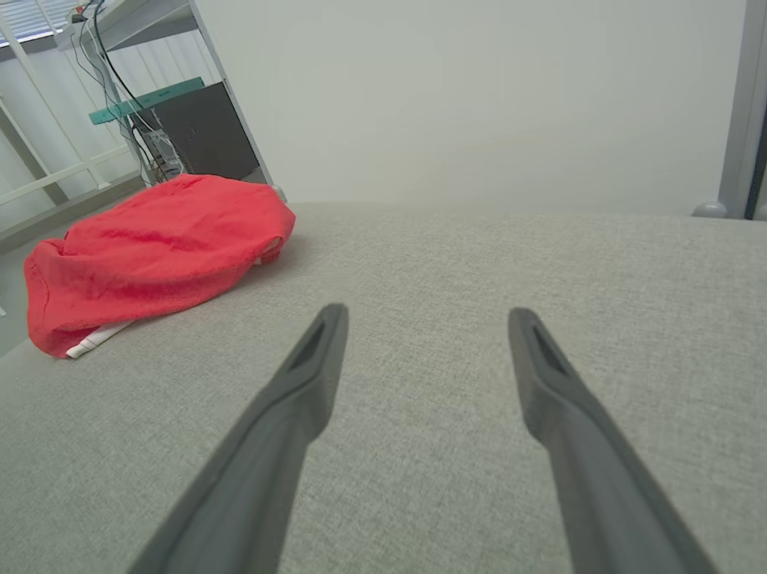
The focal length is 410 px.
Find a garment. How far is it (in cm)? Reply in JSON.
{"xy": [150, 257], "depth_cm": 33.4}
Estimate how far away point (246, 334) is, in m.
0.281
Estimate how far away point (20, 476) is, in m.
0.230
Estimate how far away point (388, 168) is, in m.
0.799
